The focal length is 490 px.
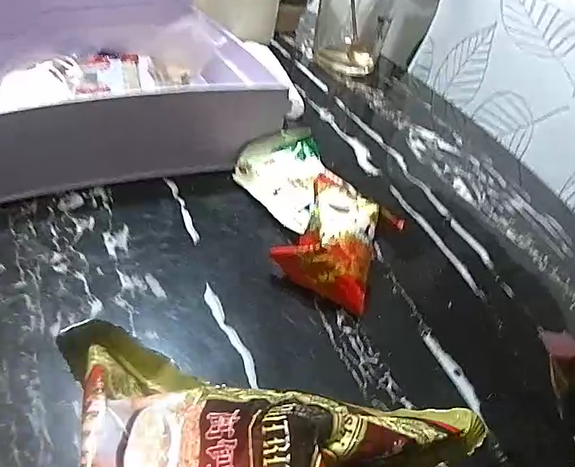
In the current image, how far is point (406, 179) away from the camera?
362 mm

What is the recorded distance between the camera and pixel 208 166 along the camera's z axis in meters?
0.31

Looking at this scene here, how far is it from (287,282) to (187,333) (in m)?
0.06

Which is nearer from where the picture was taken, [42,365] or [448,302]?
[42,365]

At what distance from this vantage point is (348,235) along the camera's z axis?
0.23m

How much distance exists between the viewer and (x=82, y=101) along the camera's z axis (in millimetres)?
244

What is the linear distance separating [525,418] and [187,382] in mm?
186

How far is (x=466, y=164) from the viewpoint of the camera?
1.361 ft

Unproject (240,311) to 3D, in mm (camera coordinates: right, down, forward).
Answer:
(-22, 36, 224)

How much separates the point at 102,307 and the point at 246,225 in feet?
0.32

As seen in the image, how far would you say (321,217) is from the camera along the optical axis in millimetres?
240

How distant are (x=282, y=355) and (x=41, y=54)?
0.37 metres

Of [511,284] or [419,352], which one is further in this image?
[511,284]

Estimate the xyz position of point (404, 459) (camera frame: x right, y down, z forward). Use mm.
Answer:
(25, 45, 90)

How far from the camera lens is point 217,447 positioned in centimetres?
8.3

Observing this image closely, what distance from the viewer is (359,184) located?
0.34 meters

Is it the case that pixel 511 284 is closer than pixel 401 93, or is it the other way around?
pixel 511 284

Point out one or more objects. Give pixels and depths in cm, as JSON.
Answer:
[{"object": "black marble table", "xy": [5, 319], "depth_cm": 19.1}, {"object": "open lilac box", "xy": [101, 120], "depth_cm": 25.7}, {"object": "red-orange snack packet", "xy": [332, 256], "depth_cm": 23.0}, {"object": "green packet", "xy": [285, 168], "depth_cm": 30.4}]
